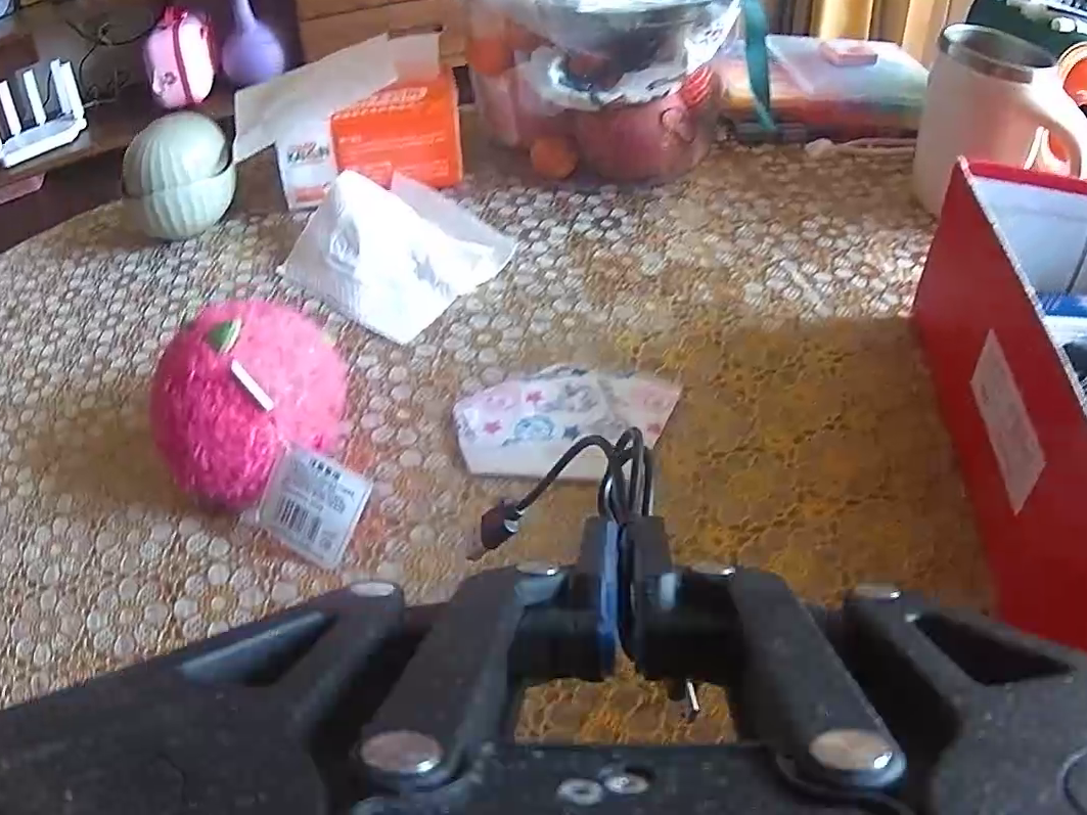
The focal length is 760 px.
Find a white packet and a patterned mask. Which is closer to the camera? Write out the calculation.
White packet: at (391, 261), depth ≈ 44.3 cm
Patterned mask: at (554, 419), depth ≈ 36.3 cm
Depths: 36.3 < 44.3
Closer: patterned mask
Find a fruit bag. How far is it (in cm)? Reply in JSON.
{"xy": [605, 36], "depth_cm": 46.4}
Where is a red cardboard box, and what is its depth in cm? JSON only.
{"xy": [1034, 435], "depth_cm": 26.6}
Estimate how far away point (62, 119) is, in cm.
137.2
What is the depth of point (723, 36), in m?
0.495
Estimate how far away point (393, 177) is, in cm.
50.5
